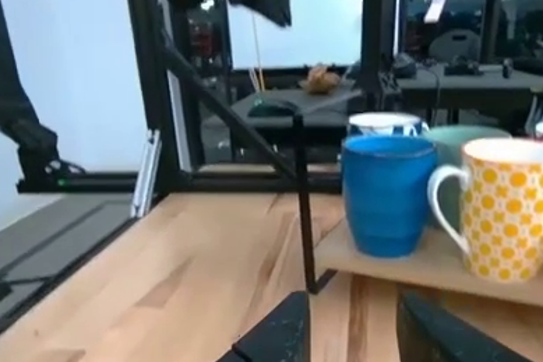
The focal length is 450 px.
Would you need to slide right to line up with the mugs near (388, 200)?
yes

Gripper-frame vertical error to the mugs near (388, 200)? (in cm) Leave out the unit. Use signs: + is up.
-5.7

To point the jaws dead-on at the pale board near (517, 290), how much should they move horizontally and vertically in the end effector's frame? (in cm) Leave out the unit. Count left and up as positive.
[-15.4, -12.0]

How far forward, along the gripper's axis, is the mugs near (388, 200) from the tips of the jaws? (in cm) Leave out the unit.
28.3

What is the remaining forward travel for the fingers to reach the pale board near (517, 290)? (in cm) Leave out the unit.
23.6

